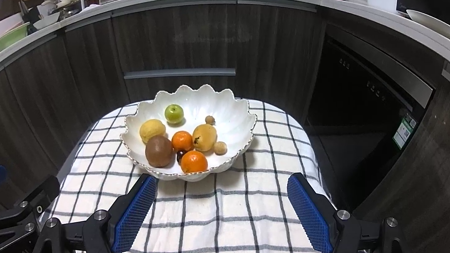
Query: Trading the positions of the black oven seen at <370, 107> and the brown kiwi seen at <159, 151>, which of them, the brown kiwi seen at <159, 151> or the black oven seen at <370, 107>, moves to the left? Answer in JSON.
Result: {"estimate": "the black oven"}
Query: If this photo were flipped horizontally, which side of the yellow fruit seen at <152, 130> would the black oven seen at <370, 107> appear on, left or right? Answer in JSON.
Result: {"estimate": "left"}
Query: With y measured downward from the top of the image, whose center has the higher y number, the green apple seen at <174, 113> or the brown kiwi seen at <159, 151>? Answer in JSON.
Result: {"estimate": "the brown kiwi"}
